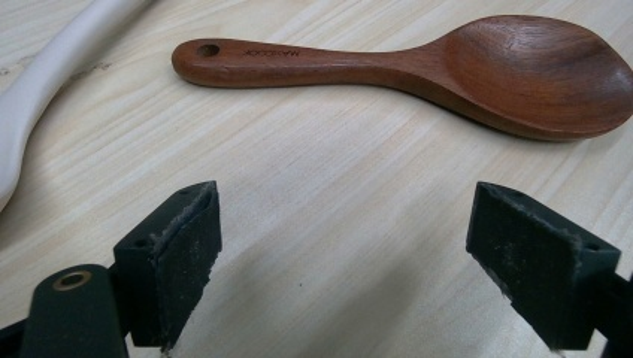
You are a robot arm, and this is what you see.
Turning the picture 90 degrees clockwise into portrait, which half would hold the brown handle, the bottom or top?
top
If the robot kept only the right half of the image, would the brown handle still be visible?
no
